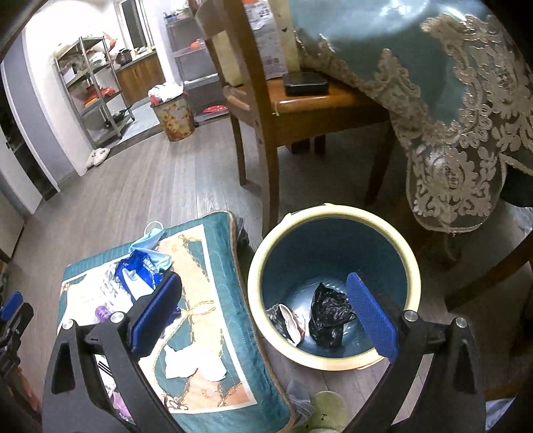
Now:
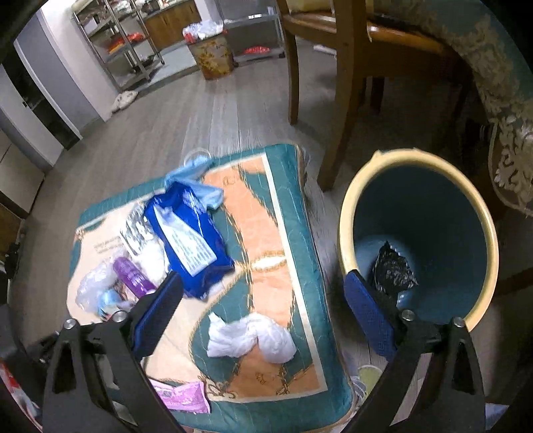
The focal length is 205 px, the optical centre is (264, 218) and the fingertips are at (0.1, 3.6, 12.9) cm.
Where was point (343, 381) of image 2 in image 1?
[278, 399]
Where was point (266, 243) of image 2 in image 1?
[201, 294]
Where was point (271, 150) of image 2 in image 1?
[207, 221]
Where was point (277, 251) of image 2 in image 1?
[209, 300]
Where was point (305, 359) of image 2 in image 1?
[234, 379]
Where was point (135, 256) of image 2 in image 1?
[111, 306]
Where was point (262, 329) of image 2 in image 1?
[201, 356]
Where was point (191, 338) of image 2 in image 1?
[154, 365]
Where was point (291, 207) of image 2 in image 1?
[219, 267]
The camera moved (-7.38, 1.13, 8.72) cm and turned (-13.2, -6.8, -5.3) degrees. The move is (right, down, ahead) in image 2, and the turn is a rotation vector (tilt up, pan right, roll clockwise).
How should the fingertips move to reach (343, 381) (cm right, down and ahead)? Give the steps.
In image 1: (278, 399)
Lens distortion: too large to triangulate
Depth: about 17.0 cm
Right of the camera: about 9.3 cm
Down from the camera: about 19.2 cm
From the fingertips = (right, down, depth) - fingertips = (9.3, 19.2, 17.0) - (0.1, 3.6, 12.9) = (9.2, 15.6, 4.1) cm
Would the fingertips close on that exact spot? no
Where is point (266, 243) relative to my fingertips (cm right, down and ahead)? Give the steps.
In image 1: (201, 294)
Lens distortion: too large to triangulate
Depth: about 24.8 cm
Right of the camera = (x - centre x) * depth / focal length = (266 - 264) * 24.8 / 205 = 0.2 cm
Down from the camera = (y - centre y) * depth / focal length = (243 - 218) * 24.8 / 205 = 3.0 cm
From the fingertips = (right, down, depth) - fingertips = (0.2, 3.0, 24.8) - (0.1, 3.6, 12.9) = (0.1, -0.6, 11.9) cm
Would the fingertips close on that exact spot? no
